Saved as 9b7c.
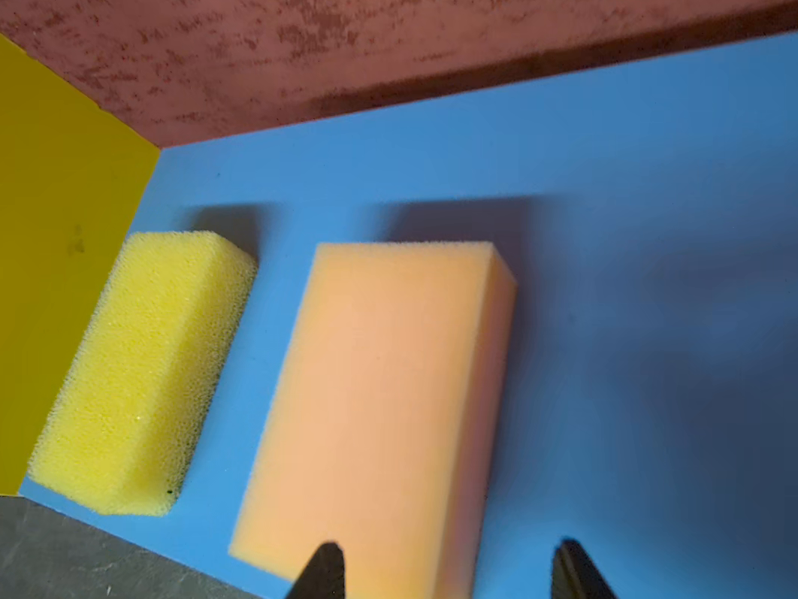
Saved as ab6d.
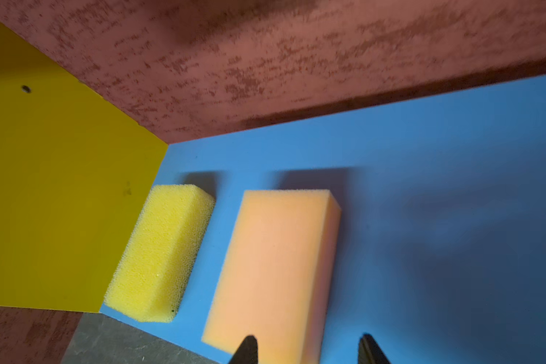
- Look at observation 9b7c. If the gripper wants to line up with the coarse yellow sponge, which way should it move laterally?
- left
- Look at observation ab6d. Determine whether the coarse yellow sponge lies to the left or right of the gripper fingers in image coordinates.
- left
